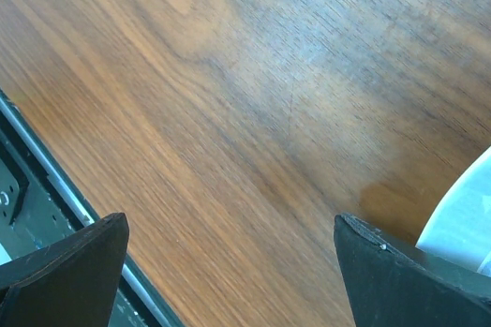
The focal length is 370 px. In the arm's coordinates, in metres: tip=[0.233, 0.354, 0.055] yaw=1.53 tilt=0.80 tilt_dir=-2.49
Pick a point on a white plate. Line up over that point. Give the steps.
White plate: at (483, 217)
Where the gripper would land: (279, 190)
Error right in the image ≈ 0.083 m
Error up in the image ≈ 0.020 m (as if seen from straight overhead; perspective puts the point's pixel below the landing spot)
Image right, in the arm's axes = (cos(yaw), sin(yaw)) = (cos(1.53), sin(1.53)) = (0.041, 0.999)
Image up, in the arm's axes = (-sin(yaw), cos(yaw)) = (-0.999, 0.041)
Move = error right * image right + error up * image up = 0.083 * (0.041, 0.999) + 0.020 * (-0.999, 0.041) = (-0.017, 0.084) m
Goal = tip + move = (0.233, 0.354) + (-0.017, 0.084) = (0.216, 0.438) m
Length of the move = sqrt((-0.017)^2 + 0.084^2) = 0.086 m
Lined up before the move (within 0.02 m)? 0.086 >= 0.02, so no
